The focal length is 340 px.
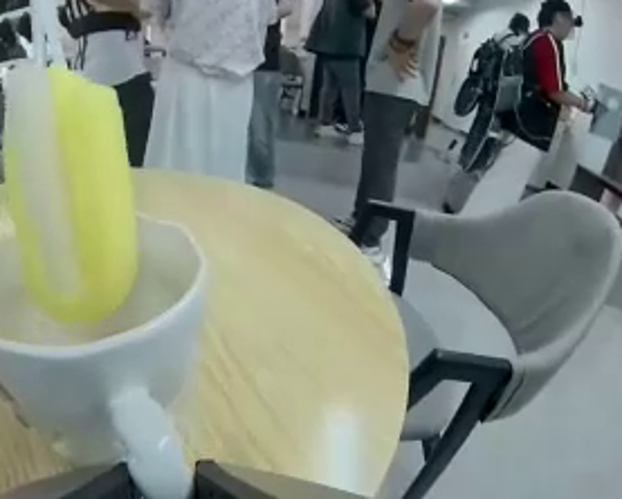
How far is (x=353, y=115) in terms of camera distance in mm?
3271

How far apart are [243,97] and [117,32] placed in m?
0.652

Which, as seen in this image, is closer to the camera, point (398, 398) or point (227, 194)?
point (398, 398)

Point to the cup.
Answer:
(81, 324)

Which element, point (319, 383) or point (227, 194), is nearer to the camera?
point (319, 383)

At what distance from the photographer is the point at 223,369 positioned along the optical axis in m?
0.191

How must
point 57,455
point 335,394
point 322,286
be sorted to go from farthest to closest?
point 322,286 > point 335,394 > point 57,455

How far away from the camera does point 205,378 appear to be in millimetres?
181

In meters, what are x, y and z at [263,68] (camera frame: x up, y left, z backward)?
(1.019, 0.209, -1.853)

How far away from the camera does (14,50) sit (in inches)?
77.75

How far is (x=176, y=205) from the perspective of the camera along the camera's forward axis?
0.390 metres

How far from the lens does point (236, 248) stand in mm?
324

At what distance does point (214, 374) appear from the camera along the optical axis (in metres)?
0.186

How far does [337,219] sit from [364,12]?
188.4 cm

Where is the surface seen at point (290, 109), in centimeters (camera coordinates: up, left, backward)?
(167.6, 17.5, -408.9)

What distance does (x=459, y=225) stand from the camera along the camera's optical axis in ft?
2.572

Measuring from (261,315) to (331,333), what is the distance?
51 millimetres

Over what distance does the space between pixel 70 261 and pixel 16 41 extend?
3.422 metres
